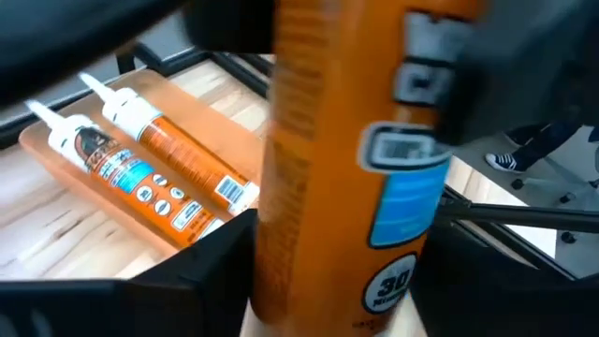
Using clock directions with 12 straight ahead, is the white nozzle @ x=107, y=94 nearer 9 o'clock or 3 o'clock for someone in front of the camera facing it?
3 o'clock
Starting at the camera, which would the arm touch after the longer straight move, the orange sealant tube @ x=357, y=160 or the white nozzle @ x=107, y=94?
the white nozzle
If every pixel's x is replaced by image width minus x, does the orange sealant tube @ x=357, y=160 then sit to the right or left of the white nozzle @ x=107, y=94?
left
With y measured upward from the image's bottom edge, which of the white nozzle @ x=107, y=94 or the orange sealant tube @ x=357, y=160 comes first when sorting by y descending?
the white nozzle
